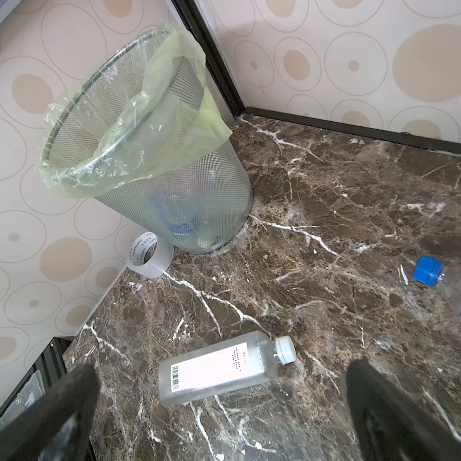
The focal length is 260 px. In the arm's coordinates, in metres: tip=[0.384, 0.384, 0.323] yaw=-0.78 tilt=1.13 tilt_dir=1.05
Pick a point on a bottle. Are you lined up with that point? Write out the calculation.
Bottle: at (236, 363)
Where the gripper would land if it went straight down: (337, 401)
Error right in the picture: about -0.109 m
Error up in the picture: about 0.041 m
Picture right, in the arm's axes = (cos(yaw), sin(yaw)) = (cos(-0.78), sin(-0.78)) = (0.711, -0.703)
Picture up, in the arm's axes = (-sin(yaw), cos(yaw)) = (0.703, 0.711)
Move = error right * picture right + error up * picture up = -0.109 * (0.711, -0.703) + 0.041 * (0.703, 0.711) = (-0.049, 0.106) m
New position = tip + move = (0.384, 0.384) + (-0.049, 0.106) = (0.335, 0.490) m
Distance to move = sqrt((-0.049)^2 + 0.106^2) = 0.117 m
Lined up (within 0.02 m)? 0.117 >= 0.02, so no
